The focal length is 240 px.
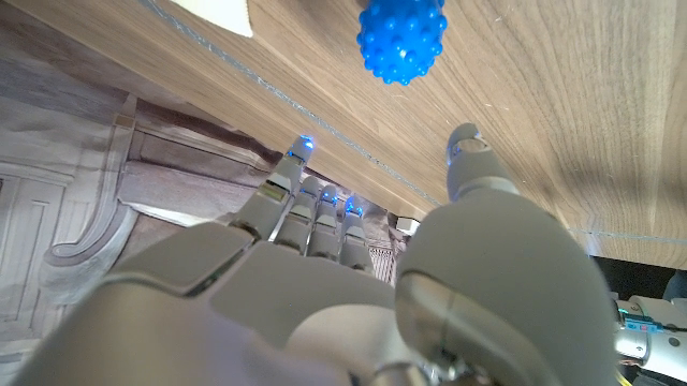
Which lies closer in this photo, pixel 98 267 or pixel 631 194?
pixel 631 194

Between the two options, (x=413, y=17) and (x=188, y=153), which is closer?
(x=413, y=17)

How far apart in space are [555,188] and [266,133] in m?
0.536

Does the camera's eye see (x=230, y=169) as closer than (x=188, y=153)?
No

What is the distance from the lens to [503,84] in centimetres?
22.1

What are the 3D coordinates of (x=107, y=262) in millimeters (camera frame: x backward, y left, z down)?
(-437, 437, 102)

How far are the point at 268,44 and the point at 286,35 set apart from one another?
0.100ft

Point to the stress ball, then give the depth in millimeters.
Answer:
[403,42], 150 millimeters

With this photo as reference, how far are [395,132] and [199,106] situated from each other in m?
0.422

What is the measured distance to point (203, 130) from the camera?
0.507 metres

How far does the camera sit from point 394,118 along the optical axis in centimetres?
32.5

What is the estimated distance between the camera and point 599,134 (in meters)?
0.241

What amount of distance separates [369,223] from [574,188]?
22.52 inches

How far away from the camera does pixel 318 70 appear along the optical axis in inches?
11.16

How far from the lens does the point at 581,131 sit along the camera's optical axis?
0.245 meters

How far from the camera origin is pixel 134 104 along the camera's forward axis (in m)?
0.439

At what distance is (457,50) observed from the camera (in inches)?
8.04

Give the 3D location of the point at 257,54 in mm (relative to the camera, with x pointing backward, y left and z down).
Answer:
(-290, 109, -165)

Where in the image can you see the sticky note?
[220,14]
